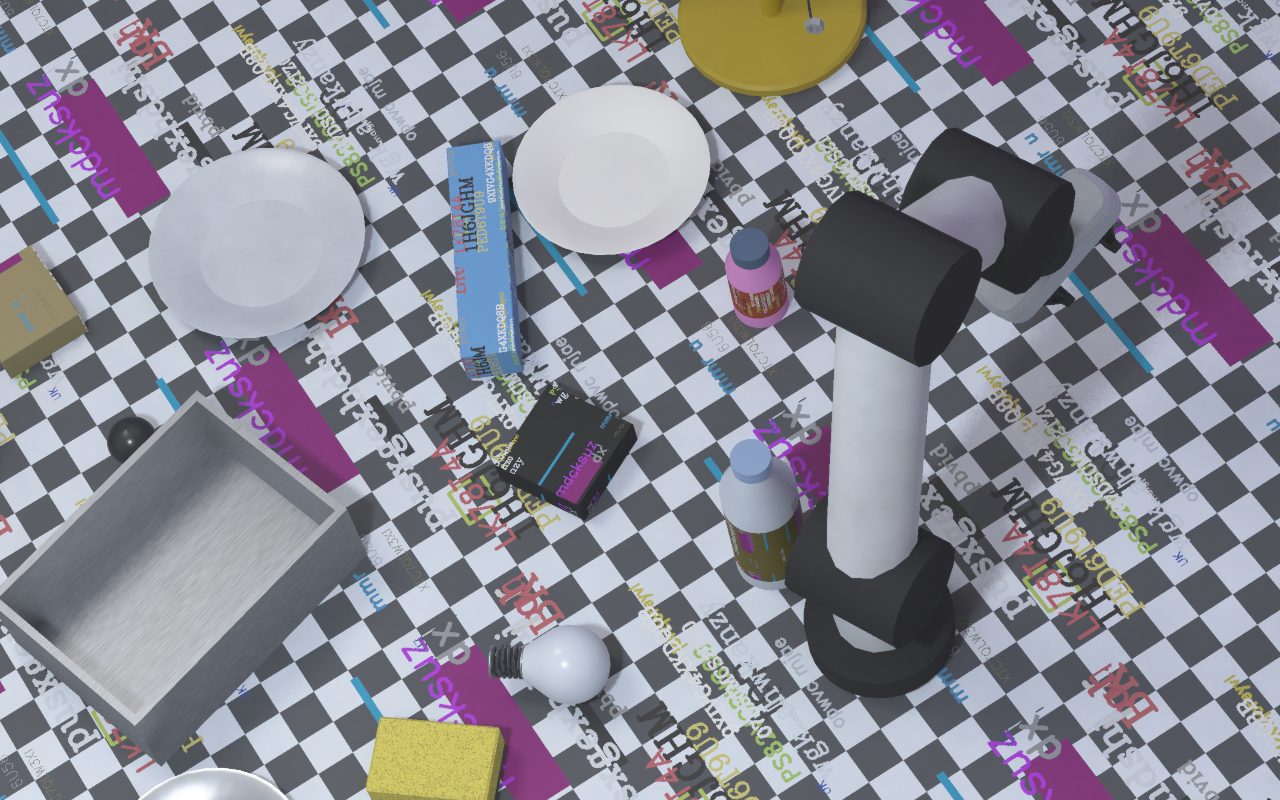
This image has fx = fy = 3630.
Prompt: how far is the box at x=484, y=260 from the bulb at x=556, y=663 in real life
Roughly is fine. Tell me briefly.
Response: Straight line: 37 centimetres.

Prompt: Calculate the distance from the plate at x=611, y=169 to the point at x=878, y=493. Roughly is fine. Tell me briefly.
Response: They're about 54 centimetres apart.

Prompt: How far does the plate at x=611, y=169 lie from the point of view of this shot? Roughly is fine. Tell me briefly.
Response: It's 294 centimetres away.

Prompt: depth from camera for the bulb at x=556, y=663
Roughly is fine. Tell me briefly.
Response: 268 centimetres, roughly.

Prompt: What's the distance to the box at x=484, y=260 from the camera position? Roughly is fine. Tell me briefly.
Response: It's 287 centimetres away.

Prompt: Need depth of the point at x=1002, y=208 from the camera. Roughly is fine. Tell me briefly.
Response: Roughly 245 centimetres from the viewpoint.

